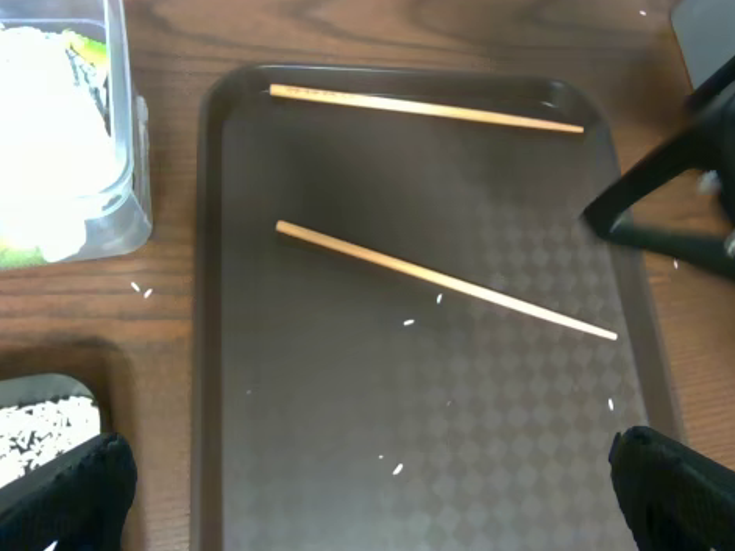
Prompt: Is pixel 462,194 nearer to the camera than pixel 178,503, or the other way round?
Response: pixel 178,503

Prompt: Looking at this photo, what's the depth of pixel 24,256 in millimeters?
Response: 286

Prompt: the depth at pixel 729,247 in millimeters?
Response: 158

Prompt: What is the depth value of pixel 479,85 in millimeters?
Response: 397

Prompt: Please report the distance between the lens and pixel 601,536. (Unit: millimeters)
Response: 305

Prompt: Depth reading at pixel 537,174 in millimeters?
Response: 380

